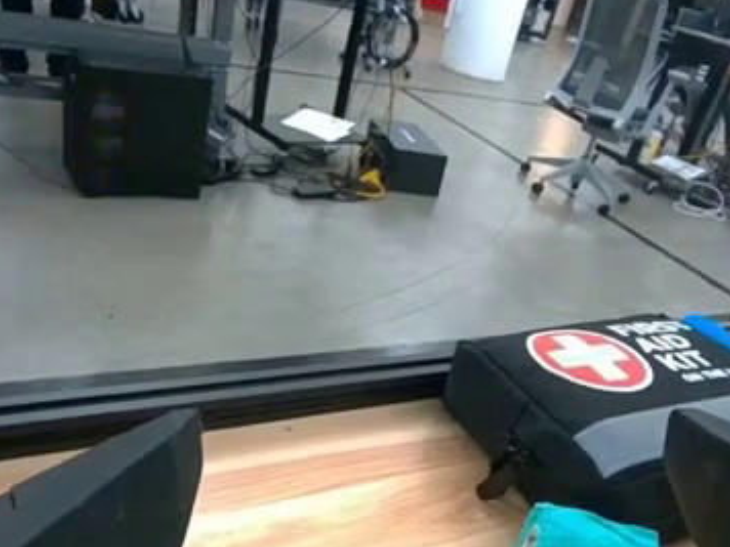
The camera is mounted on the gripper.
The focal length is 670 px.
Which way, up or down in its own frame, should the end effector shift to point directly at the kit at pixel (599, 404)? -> In gripper coordinates, the vertical direction toward the kit at pixel (599, 404) is down.
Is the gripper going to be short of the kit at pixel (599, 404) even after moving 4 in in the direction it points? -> yes
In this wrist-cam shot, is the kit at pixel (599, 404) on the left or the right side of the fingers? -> To grasp the kit at pixel (599, 404), the jaws have to slide right.
